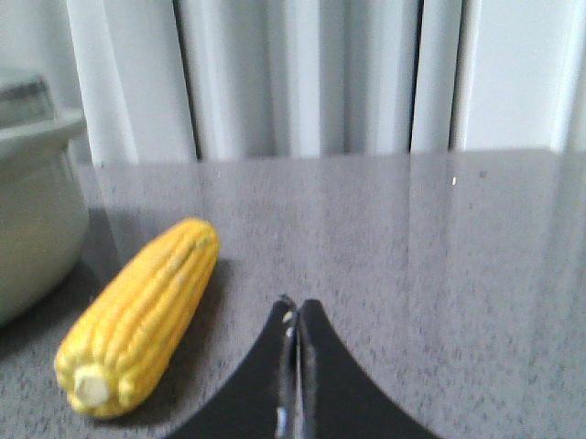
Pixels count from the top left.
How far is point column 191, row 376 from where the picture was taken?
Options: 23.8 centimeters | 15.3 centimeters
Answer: 23.8 centimeters
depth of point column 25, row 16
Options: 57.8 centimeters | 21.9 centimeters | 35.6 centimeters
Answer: 57.8 centimeters
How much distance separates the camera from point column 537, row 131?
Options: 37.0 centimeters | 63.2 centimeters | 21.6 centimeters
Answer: 63.2 centimeters
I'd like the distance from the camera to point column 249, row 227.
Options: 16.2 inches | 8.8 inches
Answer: 16.2 inches
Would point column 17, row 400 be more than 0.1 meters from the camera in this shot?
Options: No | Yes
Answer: Yes
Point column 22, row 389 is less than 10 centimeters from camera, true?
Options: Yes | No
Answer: No
